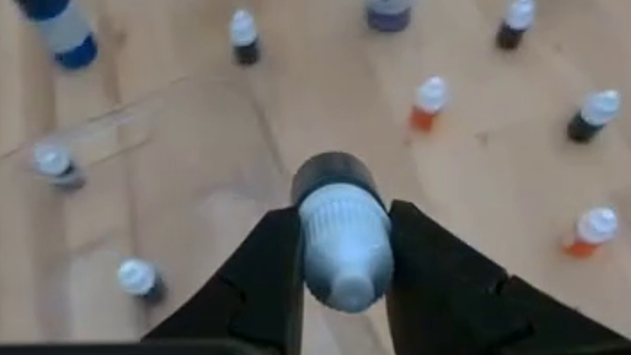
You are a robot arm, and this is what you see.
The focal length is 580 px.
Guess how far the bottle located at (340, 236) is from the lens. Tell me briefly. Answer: Roughly 9.2 cm from the viewpoint.
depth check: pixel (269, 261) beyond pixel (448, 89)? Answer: no
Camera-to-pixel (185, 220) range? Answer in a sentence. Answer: I'd estimate 37.6 cm.
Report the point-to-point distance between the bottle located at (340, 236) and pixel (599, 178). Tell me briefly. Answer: Roughly 34.2 cm in a straight line.
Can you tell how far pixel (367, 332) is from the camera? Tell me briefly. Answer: Roughly 34.5 cm.
